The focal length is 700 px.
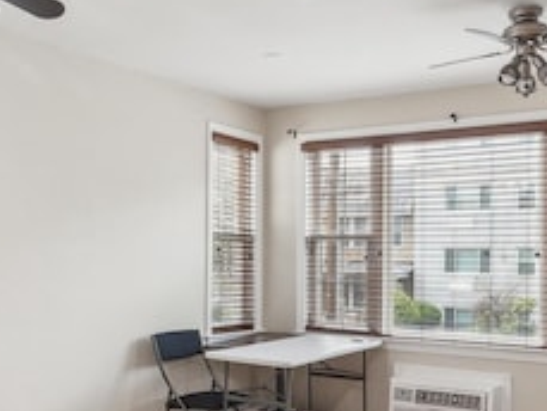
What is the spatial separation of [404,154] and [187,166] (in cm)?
154

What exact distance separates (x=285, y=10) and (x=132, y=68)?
140 centimetres

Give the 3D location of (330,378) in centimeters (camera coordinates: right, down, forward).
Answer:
(44, 131, 511)

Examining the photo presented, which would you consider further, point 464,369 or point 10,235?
point 464,369

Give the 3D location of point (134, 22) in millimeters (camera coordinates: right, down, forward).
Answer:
(-682, -891, 3659)

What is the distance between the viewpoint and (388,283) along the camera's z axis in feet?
16.5

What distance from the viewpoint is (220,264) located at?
5222 millimetres

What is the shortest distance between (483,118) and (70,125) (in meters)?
2.61

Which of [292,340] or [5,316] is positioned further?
[292,340]

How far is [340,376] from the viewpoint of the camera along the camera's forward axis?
16.3ft

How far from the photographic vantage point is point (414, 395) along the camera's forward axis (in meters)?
4.47

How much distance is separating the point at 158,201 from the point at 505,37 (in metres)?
2.40

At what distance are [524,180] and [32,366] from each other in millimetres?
3221

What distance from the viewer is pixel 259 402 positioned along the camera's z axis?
452 cm

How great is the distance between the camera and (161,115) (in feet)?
15.5

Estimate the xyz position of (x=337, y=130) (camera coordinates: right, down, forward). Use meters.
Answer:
(0.49, -0.54, 5.28)

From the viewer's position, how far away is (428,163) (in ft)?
16.1

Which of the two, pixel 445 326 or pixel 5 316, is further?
pixel 445 326

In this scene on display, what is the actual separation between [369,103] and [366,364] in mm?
1893

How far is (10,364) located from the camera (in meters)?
3.72

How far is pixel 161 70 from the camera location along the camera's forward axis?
14.9 feet
